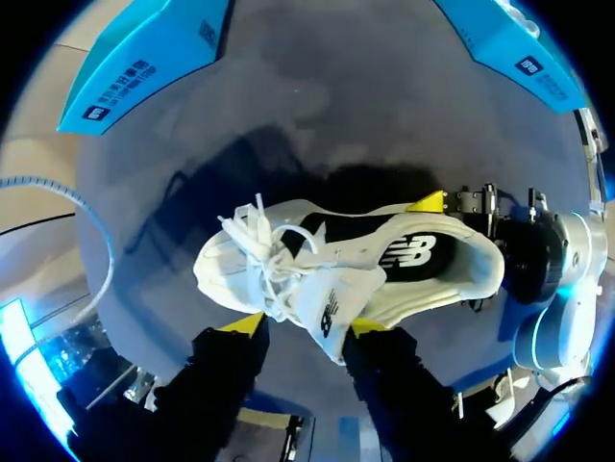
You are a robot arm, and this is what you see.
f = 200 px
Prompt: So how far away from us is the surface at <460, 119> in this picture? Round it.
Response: 17 centimeters.

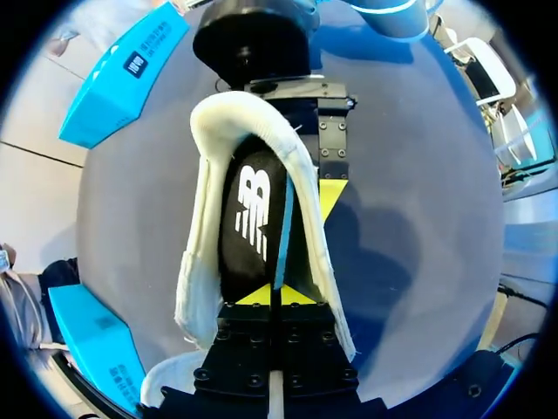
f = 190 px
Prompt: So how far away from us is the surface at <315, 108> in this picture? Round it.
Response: 12 centimeters.

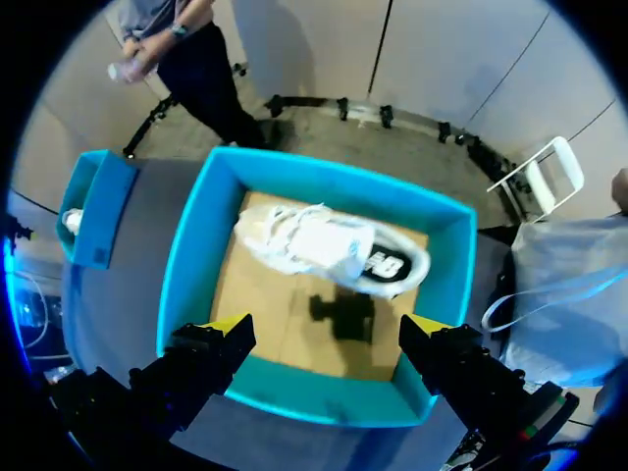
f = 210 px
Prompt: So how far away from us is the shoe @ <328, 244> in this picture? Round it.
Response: 25 centimeters.

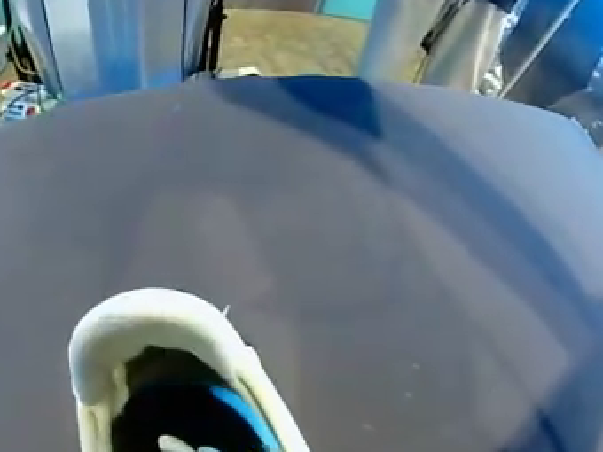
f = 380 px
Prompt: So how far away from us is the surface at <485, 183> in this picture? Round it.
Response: 34 centimeters.

